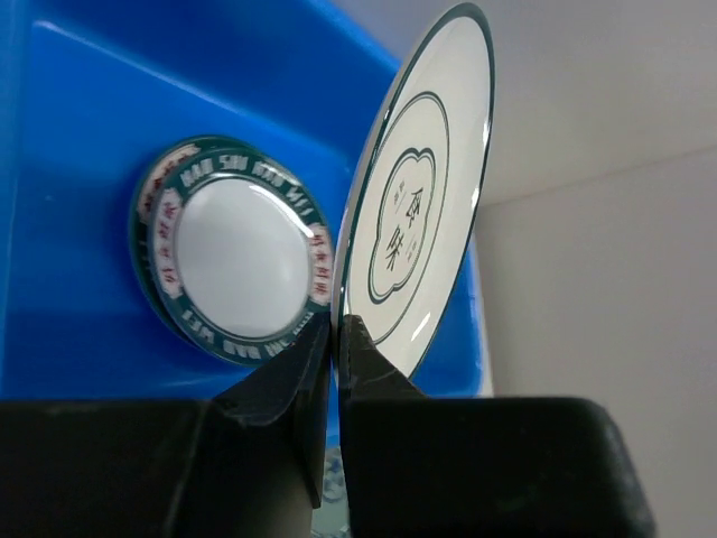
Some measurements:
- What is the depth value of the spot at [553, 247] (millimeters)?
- 752 mm
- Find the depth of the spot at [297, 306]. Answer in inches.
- 15.1 in
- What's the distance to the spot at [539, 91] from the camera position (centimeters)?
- 46.4 cm
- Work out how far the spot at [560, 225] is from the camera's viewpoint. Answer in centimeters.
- 74.9 cm
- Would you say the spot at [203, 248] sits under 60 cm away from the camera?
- yes
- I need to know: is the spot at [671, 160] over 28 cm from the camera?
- yes
